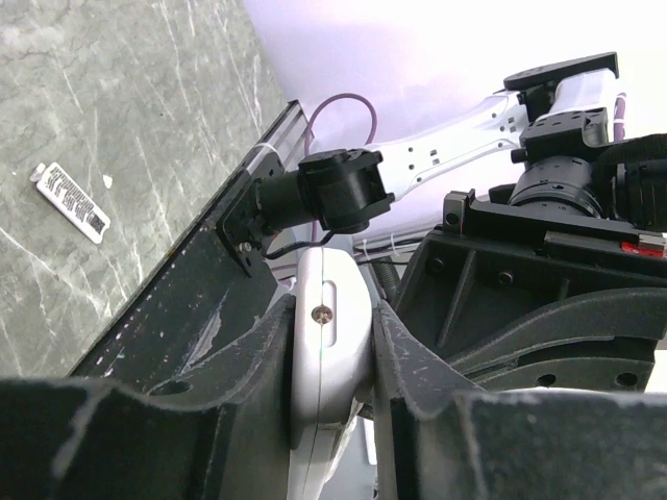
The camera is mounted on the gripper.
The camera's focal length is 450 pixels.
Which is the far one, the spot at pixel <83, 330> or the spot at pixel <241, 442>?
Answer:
The spot at pixel <83, 330>.
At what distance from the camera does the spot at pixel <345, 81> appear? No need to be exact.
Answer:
73 centimetres.
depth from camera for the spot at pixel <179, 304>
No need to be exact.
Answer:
38 centimetres.
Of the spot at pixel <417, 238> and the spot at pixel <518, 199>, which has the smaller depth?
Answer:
The spot at pixel <518, 199>.
